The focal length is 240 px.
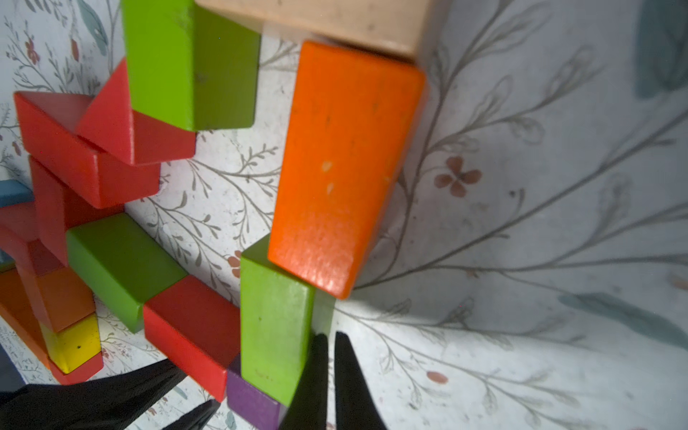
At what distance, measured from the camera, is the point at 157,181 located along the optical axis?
13.5 cm

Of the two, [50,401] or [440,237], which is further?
[50,401]

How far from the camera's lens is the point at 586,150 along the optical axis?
2.48 inches

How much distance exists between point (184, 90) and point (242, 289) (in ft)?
0.21

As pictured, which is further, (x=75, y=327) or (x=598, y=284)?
(x=75, y=327)

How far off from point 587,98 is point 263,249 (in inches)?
3.94

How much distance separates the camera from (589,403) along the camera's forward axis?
0.08 metres

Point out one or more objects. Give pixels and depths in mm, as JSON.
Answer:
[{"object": "green brick", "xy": [275, 327], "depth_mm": 87}]

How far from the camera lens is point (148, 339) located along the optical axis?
0.448ft

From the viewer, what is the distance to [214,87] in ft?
0.25

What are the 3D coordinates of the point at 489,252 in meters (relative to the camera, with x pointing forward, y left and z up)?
(0.079, -0.052, -0.013)

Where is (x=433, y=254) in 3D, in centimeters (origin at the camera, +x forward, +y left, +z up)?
(8.7, -3.6, -1.5)

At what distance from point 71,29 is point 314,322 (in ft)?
0.62

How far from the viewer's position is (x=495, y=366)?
90mm

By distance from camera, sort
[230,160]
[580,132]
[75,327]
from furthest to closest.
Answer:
[75,327] > [230,160] > [580,132]

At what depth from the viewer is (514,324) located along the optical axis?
0.273 feet

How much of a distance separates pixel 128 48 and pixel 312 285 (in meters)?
0.09

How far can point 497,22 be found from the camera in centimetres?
6.3
